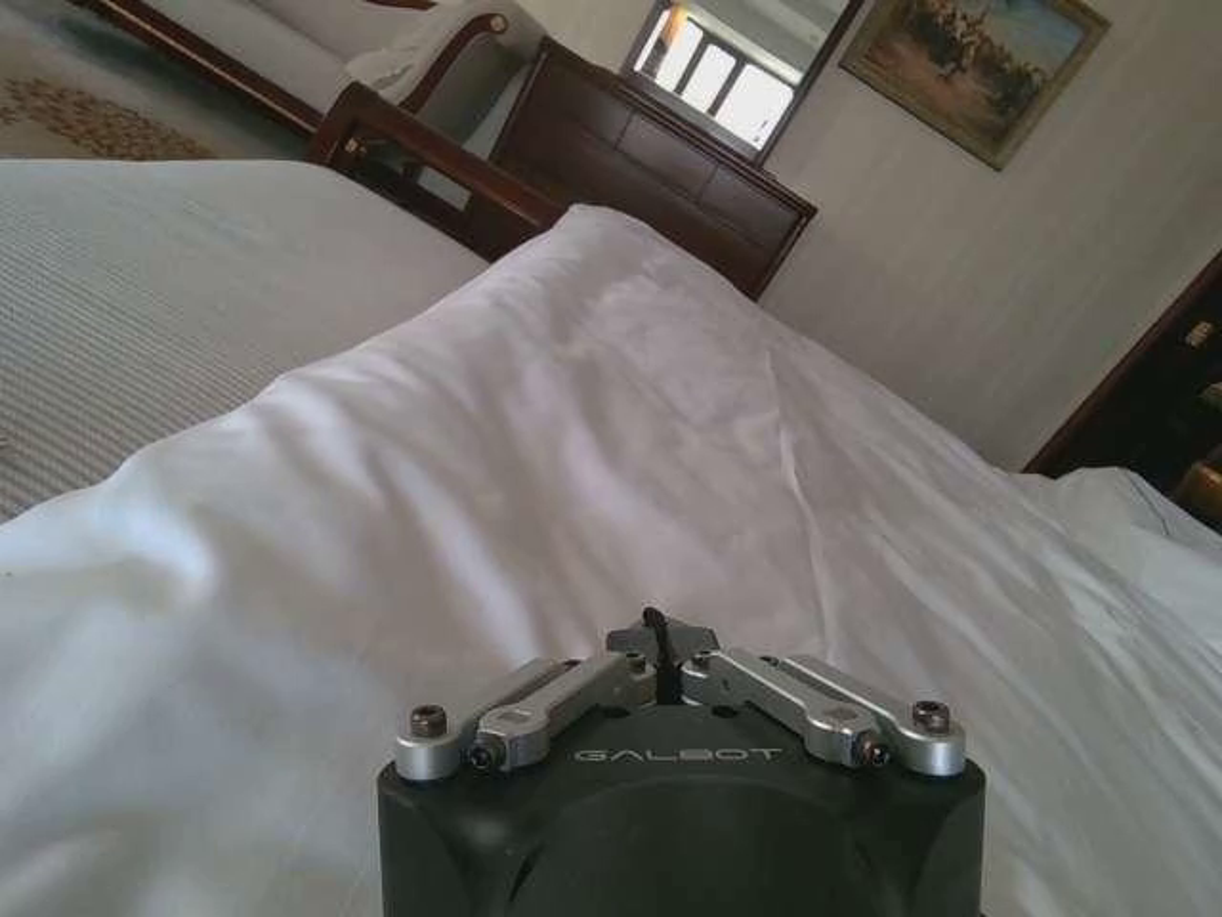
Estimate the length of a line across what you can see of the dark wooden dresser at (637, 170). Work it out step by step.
Physical size ≈ 113.6 cm
Opposite edges: (520, 97), (781, 260)
Apparent size = √((781 - 520)² + (260 - 97)²) = 308 px
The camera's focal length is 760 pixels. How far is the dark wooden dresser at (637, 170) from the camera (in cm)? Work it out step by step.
Depth = focal length × physical size / apparent size = 760 × 113.6 / 308 = 280.3 cm
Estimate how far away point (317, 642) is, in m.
0.213
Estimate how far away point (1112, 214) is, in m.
3.110
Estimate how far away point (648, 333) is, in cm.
77.2
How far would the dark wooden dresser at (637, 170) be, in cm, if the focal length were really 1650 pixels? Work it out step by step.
Depth = focal length × physical size / apparent size = 1650 × 113.6 / 308 = 608.6 cm
